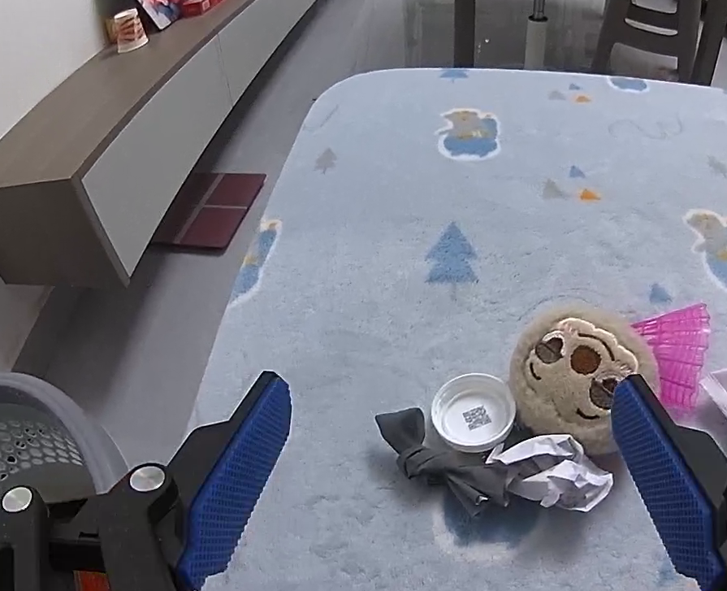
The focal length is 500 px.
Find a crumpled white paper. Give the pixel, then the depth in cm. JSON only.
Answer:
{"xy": [553, 472], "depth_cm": 18.2}

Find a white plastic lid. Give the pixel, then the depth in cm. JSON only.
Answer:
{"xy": [473, 410], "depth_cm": 24.0}

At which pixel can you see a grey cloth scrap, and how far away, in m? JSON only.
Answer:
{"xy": [417, 453], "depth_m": 0.214}

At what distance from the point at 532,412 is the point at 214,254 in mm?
898

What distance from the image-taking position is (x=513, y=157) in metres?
0.385

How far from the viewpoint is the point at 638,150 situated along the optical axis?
378 mm

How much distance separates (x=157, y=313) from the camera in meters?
0.917

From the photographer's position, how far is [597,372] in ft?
0.644

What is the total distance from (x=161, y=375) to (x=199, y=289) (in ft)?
0.645

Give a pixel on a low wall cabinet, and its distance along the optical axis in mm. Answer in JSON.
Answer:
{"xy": [144, 127], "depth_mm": 717}

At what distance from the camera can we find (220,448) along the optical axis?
91mm

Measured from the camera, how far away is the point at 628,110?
427 millimetres

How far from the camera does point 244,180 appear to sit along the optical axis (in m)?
1.152

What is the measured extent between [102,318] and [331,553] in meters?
0.889

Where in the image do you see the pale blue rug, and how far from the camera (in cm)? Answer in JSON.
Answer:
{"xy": [533, 208], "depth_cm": 34.0}

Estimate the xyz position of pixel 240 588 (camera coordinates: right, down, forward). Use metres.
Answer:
(-0.061, 0.133, 0.195)

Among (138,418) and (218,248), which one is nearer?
(138,418)

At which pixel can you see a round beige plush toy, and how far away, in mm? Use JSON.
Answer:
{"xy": [577, 367], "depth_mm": 202}

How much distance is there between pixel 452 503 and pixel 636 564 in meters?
0.090

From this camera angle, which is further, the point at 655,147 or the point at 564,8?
the point at 564,8

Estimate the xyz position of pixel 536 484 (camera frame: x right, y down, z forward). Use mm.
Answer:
(67, 79, 185)

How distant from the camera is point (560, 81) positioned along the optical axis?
1.563ft
